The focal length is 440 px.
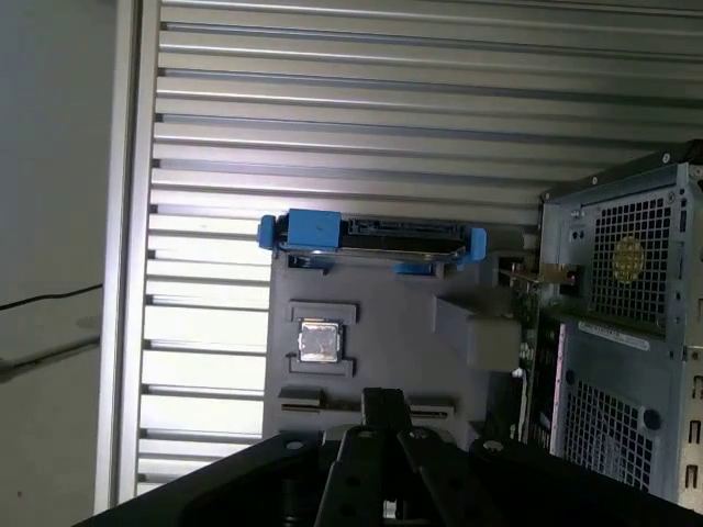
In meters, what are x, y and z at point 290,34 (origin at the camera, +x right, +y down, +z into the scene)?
(-0.054, -0.203, 0.373)

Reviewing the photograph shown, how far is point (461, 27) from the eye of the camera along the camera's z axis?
0.37 metres

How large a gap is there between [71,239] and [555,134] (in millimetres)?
1224

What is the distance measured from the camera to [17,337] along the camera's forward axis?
117.0 cm

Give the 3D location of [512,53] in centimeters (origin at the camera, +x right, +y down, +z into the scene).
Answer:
(13.9, -18.8, 37.5)

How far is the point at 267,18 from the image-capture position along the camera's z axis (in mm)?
373

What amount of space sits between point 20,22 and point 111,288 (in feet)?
4.09

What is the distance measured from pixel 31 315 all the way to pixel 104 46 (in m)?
0.75

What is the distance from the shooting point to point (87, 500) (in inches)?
46.30

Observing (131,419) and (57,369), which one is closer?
(131,419)

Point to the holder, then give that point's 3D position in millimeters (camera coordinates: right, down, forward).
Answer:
(346,368), at (-5, 83, 361)

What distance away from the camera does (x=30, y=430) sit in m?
1.17

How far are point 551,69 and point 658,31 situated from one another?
0.10m

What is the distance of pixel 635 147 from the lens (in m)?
0.38

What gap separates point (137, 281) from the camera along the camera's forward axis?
375mm

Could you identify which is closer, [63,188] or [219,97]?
[219,97]

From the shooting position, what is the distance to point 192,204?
0.38m

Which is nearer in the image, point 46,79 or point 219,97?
point 219,97
